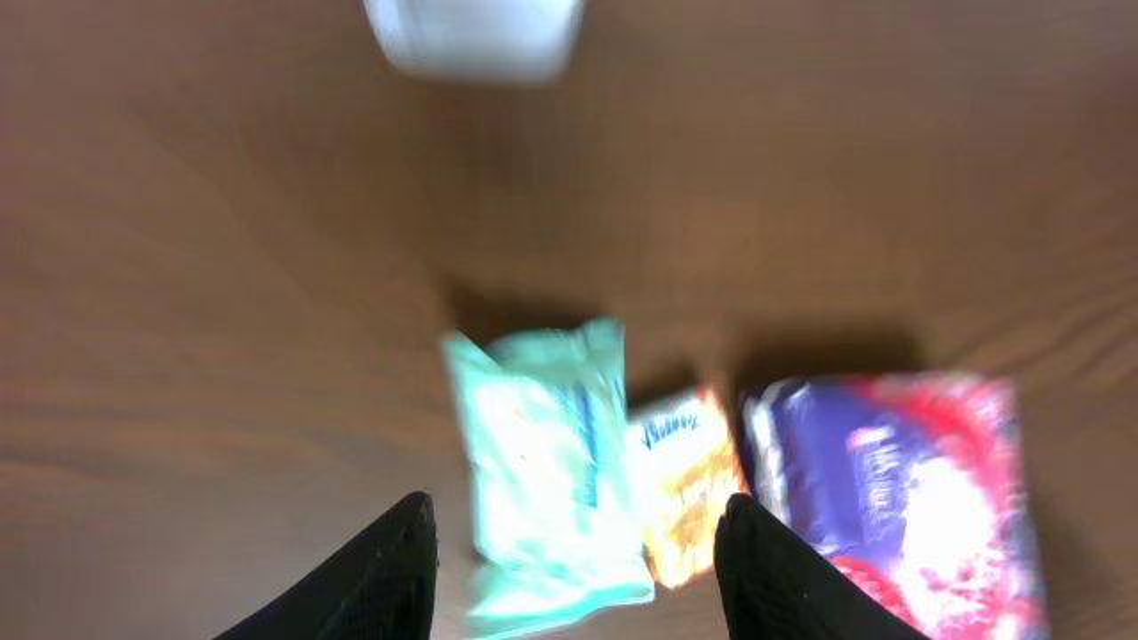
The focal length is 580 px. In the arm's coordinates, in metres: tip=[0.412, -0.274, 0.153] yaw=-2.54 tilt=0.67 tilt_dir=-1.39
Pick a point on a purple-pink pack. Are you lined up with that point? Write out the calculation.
Purple-pink pack: pixel (882, 450)
Going straight down, the gripper lands at: (455, 449)
Error right in the image: about 0.172 m
Error up in the image: about 0.001 m
Image right, in the arm's axes = (cos(yaw), sin(yaw)) = (cos(-2.54), sin(-2.54)) = (-0.824, -0.566)
Image up, in the arm's axes = (-sin(yaw), cos(yaw)) = (0.566, -0.824)
Move = error right * image right + error up * image up = 0.172 * (-0.824, -0.566) + 0.001 * (0.566, -0.824) = (-0.141, -0.098) m
Goal = tip + move = (0.412, -0.274) + (-0.141, -0.098) = (0.271, -0.372) m
Distance to move = sqrt((-0.141)^2 + (-0.098)^2) = 0.172 m
Lined up (within 0.02 m)? 0.172 >= 0.02, so no
